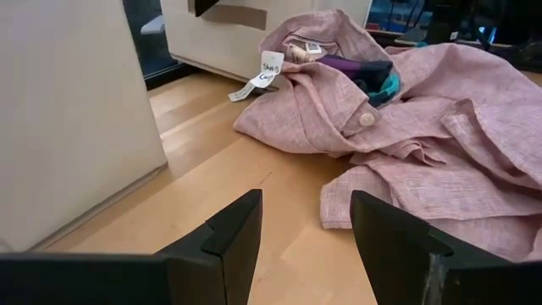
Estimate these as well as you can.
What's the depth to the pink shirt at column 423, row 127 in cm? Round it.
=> 25 cm from the camera.
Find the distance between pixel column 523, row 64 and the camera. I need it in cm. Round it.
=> 50 cm from the camera.
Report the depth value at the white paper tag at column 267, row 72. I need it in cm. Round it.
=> It's 34 cm away.
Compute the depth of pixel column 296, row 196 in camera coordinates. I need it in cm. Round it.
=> Maybe 27 cm.
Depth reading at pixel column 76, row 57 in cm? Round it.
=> About 18 cm from the camera.
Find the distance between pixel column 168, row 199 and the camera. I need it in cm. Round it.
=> Maybe 27 cm.
